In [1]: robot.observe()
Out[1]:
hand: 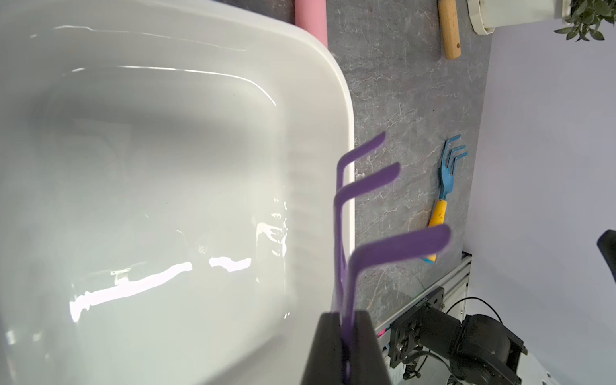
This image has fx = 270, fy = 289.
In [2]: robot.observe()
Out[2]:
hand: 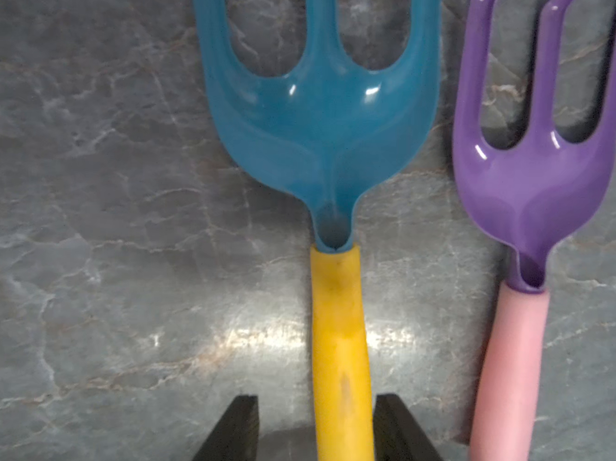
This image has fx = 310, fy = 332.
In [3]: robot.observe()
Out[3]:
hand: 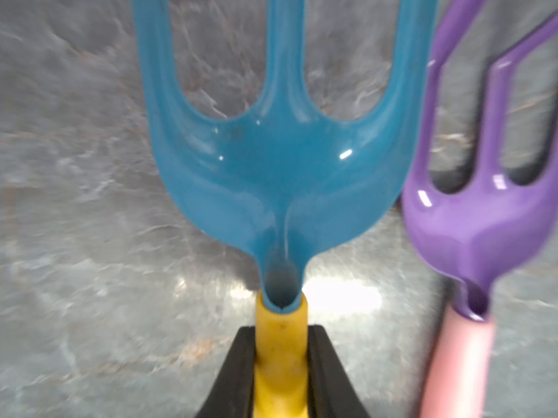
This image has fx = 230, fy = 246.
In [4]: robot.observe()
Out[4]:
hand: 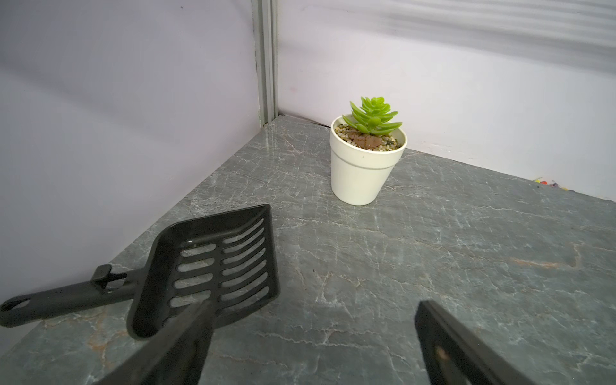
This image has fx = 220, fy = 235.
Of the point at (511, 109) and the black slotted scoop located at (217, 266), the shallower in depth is the black slotted scoop located at (217, 266).
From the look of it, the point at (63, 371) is 157 millimeters from the camera.
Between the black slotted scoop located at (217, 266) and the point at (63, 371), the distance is 116 millimeters.
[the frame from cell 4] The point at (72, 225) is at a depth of 206 millimeters.
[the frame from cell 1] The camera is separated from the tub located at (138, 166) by 154 millimeters.
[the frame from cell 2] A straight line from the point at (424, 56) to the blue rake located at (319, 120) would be 39 millimeters long.
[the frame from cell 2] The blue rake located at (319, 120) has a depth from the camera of 102 millimeters.
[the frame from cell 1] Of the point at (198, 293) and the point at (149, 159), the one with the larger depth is the point at (198, 293).
